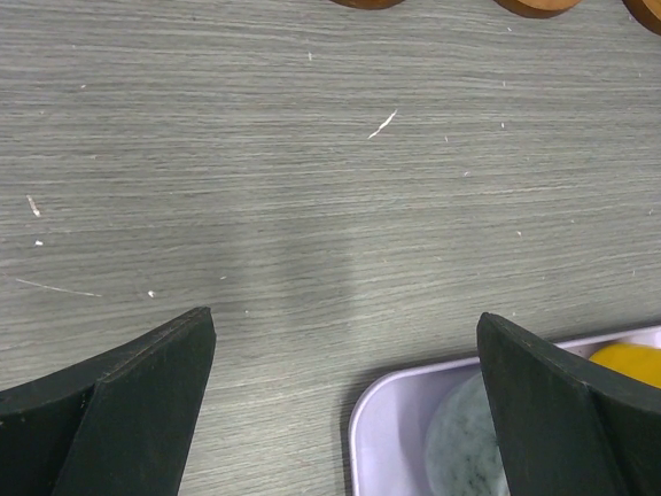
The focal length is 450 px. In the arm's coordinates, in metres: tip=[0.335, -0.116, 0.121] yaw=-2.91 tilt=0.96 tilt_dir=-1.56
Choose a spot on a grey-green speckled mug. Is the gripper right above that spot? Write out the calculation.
Grey-green speckled mug: pixel (464, 467)
Where the gripper would land: (289, 307)
Offset right in the picture ≈ 0.073 m
Offset up in the picture ≈ -0.073 m
Picture right, in the arm's axes = (cos(yaw), sin(yaw)) = (cos(-2.91), sin(-2.91)) = (-0.973, -0.230)
Picture up, in the arm's axes = (-sin(yaw), cos(yaw)) = (0.230, -0.973)
Move = offset right × picture right + offset up × picture up = 0.073 × (-0.973, -0.230) + (-0.073) × (0.230, -0.973) = (-0.088, 0.054) m
Target = tip + move = (0.335, -0.116) + (-0.088, 0.054) = (0.247, -0.062) m
Length of the move = √((-0.088)² + 0.054²) = 0.103 m
Lined up (within 0.02 m)? 0.103 ≥ 0.02, so no
